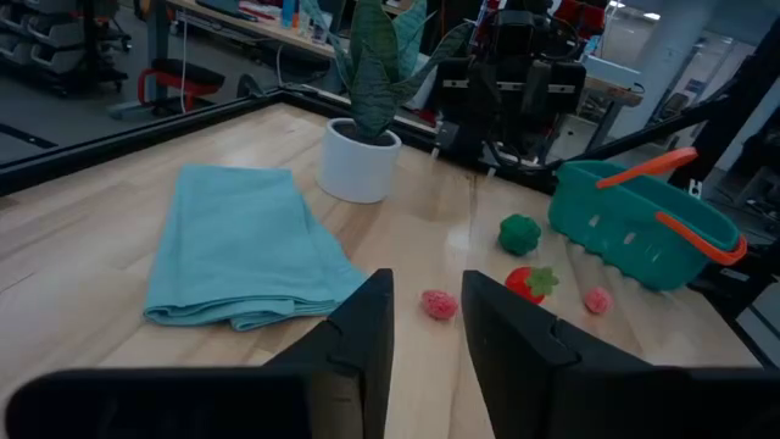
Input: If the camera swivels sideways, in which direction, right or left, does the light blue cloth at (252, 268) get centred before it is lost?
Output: Left.
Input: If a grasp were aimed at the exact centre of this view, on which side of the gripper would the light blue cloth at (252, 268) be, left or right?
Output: Left.
